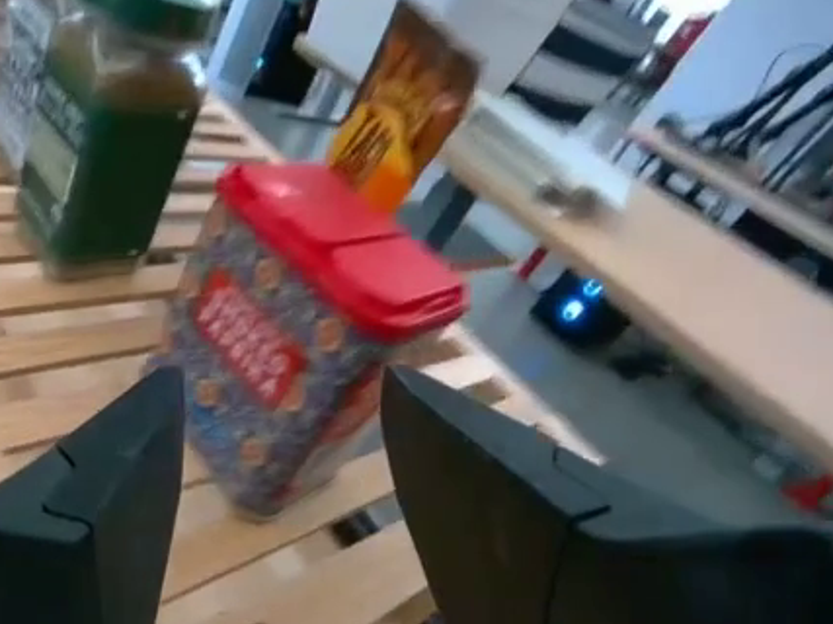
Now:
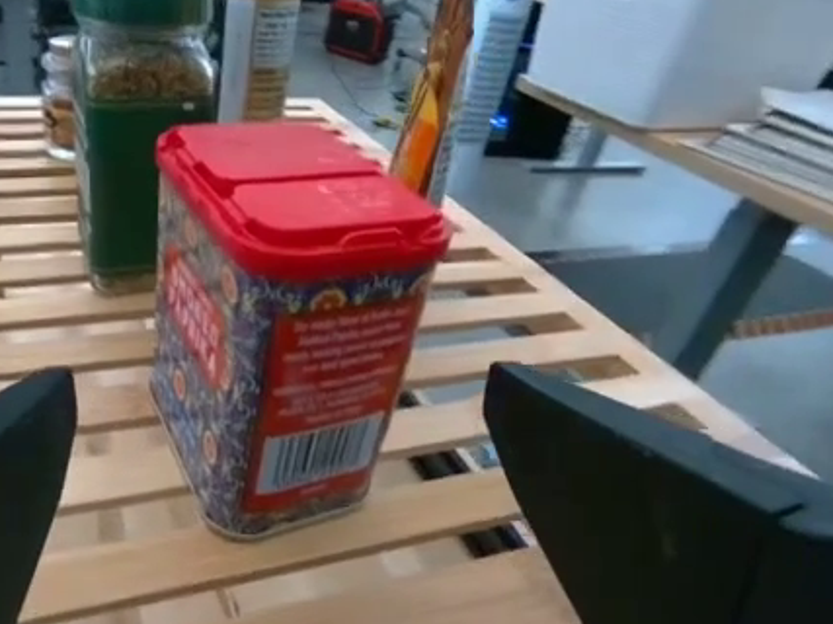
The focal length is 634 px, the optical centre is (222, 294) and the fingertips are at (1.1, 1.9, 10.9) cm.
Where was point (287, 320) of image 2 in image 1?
[371, 367]
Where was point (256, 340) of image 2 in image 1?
[345, 380]
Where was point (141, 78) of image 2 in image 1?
[148, 86]
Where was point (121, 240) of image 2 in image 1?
[91, 232]
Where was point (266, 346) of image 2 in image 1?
[349, 383]
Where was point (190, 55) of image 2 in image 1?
[191, 69]
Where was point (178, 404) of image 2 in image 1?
[200, 409]
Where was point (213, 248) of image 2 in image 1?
[310, 301]
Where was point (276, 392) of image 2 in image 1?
[338, 415]
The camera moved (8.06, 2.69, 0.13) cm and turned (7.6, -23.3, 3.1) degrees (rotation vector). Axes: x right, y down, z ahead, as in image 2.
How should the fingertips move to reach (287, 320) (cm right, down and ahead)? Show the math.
Same point in image 1: (371, 367)
Lens distortion: small
Corrected for the turn = (371, 367) rotated by (-7.6, 23.3, -3.1) degrees = (709, 462)
Parallax in x = 709 - 287 = 422 px
Pixels from centre = 709 - 222 = 487 px
Depth = (focal length * move right - pixels from centre * move ahead) / parallax = (634 * 8.06 - 487 * 0.13) / 422 = (5110.04 - 63.31) / 422 = 5046.73 / 422 = 12.0 cm
Right of the camera = (x - centre x) * depth / focal length = (287 - 222) * 12.0 / 634 = 1.2 cm
Down from the camera = (y - centre y) * depth / focal length = (320 - 294) * 12.0 / 634 = 0.5 cm
From the fingertips = (right, down, depth) - fingertips = (1.2, 0.5, 12.0) - (1.1, 1.9, 10.9) = (0.1, -1.4, 1.1) cm
Between the fingers? maybe
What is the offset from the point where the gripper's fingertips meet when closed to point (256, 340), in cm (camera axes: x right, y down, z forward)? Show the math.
Same point in image 1: (345, 380)
Lens distortion: small
Corrected for the turn = (345, 380) rotated by (-7.6, 23.3, -3.1) degrees = (672, 478)
Parallax in x = 672 - 256 = 416 px
Pixels from centre = 672 - 222 = 450 px
Depth = (focal length * move right - pixels from centre * move ahead) / parallax = (634 * 8.06 - 450 * 0.13) / 416 = (5110.04 - 58.5) / 416 = 5051.54 / 416 = 12.1 cm
Right of the camera = (x - centre x) * depth / focal length = (256 - 222) * 12.1 / 634 = 0.6 cm
Down from the camera = (y - centre y) * depth / focal length = (340 - 294) * 12.1 / 634 = 0.9 cm
From the fingertips = (right, down, depth) - fingertips = (0.6, 0.9, 12.1) - (1.1, 1.9, 10.9) = (-0.5, -1.0, 1.2) cm
Between the fingers? maybe
